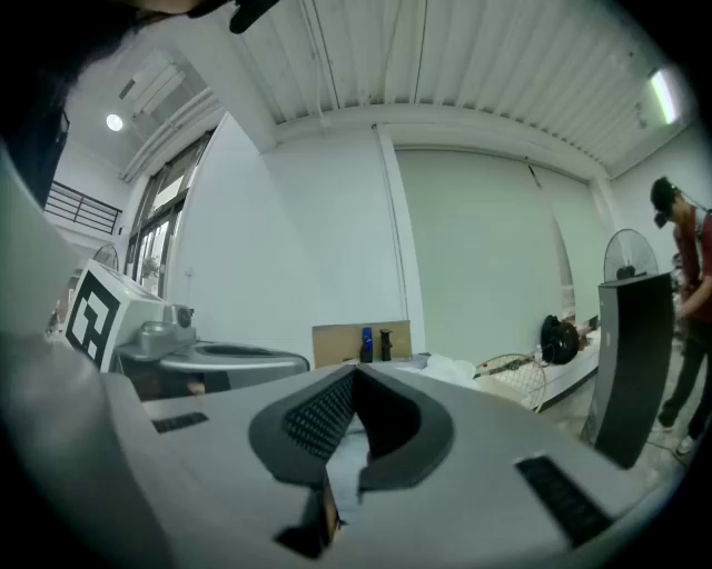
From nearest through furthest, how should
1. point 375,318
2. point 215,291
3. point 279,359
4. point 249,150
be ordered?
point 279,359
point 375,318
point 215,291
point 249,150

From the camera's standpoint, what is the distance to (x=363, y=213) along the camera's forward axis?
111.8 cm

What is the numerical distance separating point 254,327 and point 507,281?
6.627ft

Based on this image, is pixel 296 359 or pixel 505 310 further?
pixel 505 310

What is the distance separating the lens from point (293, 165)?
4.146 ft

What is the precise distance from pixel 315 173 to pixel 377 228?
721 millimetres

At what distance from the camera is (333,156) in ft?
4.045

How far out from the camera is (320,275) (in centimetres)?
108.2

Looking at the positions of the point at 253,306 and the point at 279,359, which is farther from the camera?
the point at 253,306

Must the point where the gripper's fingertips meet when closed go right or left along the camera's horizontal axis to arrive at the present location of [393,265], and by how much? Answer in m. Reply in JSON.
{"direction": "right", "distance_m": 0.245}

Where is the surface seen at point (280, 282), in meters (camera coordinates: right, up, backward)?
(-0.519, -0.012, -1.105)

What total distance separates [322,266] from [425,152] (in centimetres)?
149.1

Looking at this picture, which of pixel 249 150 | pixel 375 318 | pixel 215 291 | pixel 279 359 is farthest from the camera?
pixel 249 150

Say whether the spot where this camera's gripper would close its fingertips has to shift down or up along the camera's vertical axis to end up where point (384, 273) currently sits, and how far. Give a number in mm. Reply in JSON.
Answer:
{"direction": "up", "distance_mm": 98}

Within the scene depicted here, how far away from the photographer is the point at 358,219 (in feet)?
3.656

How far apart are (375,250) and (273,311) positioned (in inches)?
31.89

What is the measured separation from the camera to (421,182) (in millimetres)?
1286

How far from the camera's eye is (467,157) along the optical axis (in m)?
1.292

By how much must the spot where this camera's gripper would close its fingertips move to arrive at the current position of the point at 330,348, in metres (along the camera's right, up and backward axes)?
(-0.145, -0.363, -0.878)

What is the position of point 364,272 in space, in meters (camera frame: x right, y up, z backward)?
(0.054, 0.052, -1.054)

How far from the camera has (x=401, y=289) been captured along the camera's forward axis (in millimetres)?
1011

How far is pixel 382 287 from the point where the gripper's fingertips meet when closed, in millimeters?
939

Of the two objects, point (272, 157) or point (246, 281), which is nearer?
point (246, 281)

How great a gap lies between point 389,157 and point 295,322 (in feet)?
4.700

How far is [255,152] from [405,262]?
6.231ft

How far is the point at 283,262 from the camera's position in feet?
3.689

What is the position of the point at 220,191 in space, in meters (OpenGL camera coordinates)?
(-1.402, 0.931, -1.340)
